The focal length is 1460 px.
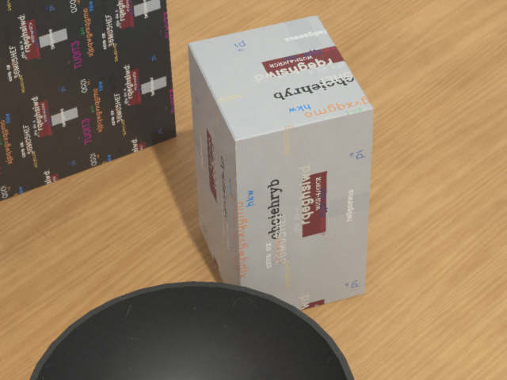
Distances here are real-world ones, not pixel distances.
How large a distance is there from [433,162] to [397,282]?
9.2 centimetres

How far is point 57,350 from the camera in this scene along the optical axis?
2.096 feet

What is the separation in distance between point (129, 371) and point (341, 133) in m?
0.146

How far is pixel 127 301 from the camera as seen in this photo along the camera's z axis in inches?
25.89

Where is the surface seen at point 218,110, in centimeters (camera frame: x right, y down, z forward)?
(-1.6, -3.6, 65.2)

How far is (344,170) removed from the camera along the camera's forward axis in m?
0.667

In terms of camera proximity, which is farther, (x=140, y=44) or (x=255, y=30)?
(x=140, y=44)

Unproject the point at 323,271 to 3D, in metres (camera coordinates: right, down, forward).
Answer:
(0.034, 0.040, 0.710)

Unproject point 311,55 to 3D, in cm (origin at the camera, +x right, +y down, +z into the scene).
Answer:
(2.7, -6.2, 67.4)

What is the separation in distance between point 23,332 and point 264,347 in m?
0.129

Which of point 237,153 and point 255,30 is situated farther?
point 255,30

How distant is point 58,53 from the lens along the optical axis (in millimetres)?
741

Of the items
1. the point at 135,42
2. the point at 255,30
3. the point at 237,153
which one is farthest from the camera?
the point at 135,42

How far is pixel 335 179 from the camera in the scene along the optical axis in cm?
66.9

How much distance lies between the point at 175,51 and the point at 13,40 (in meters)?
0.170

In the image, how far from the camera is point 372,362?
2.295ft

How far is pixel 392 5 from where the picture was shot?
0.906m

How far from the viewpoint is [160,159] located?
0.807 metres

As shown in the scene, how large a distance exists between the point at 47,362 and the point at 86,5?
0.637ft

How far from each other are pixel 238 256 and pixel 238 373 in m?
0.055

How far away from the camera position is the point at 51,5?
72.0 cm

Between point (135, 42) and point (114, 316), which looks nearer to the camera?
point (114, 316)

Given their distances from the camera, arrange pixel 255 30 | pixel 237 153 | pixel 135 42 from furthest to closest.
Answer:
pixel 135 42 > pixel 255 30 > pixel 237 153
